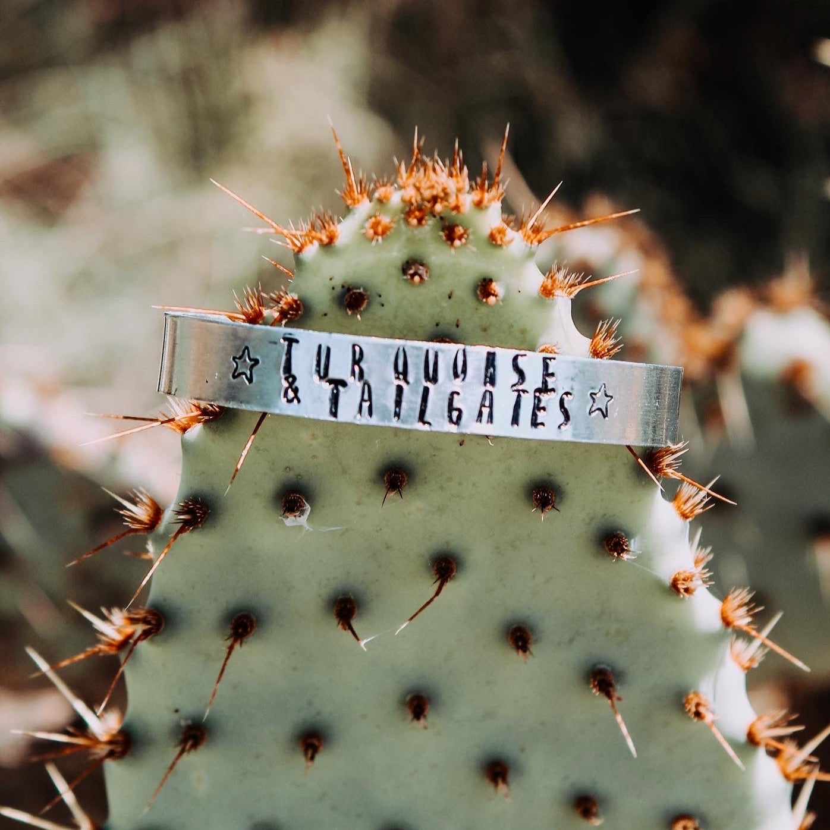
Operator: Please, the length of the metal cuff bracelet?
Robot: 0.062 metres
